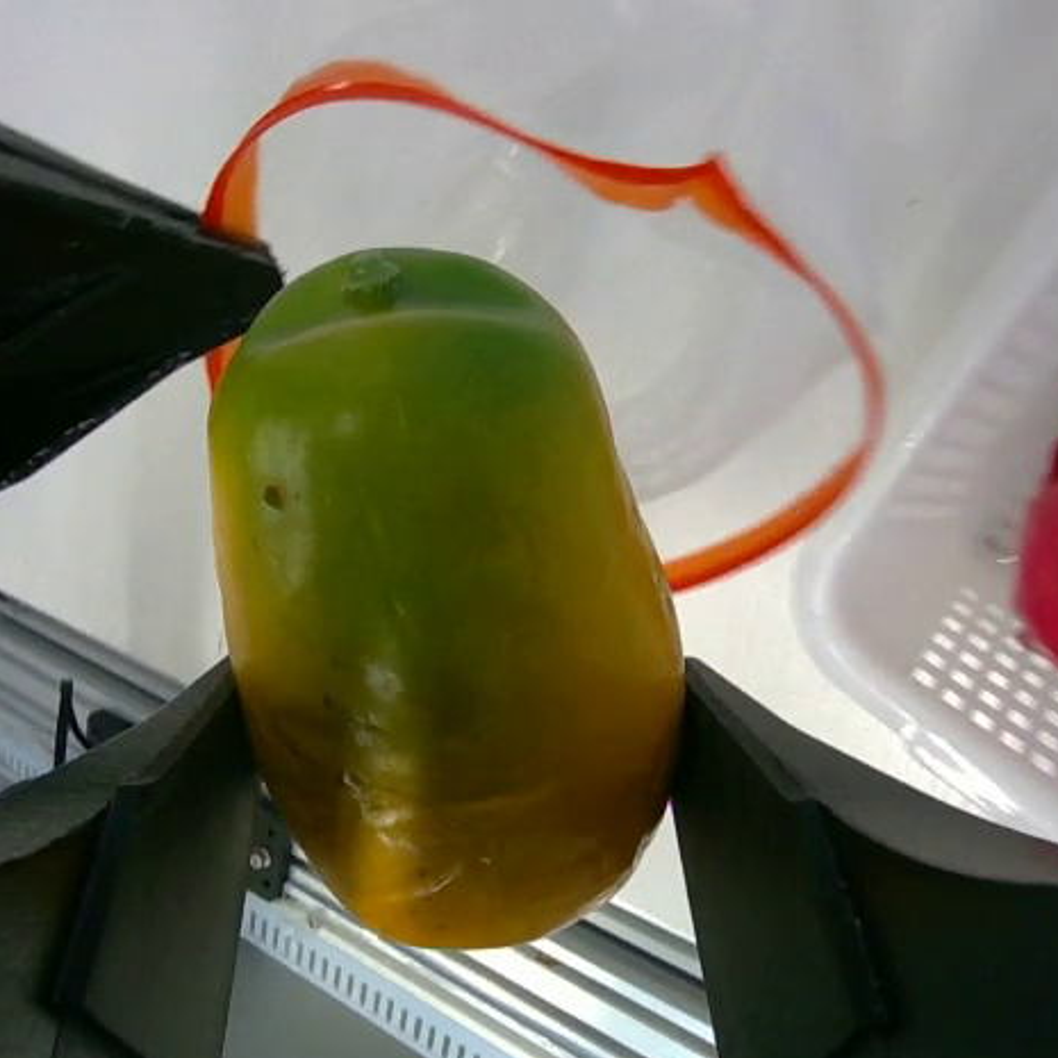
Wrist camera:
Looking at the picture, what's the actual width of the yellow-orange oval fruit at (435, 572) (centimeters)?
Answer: 5.8 centimeters.
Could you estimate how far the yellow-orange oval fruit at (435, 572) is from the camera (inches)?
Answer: 4.0 inches.
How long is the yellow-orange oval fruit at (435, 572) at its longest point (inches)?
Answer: 3.7 inches.
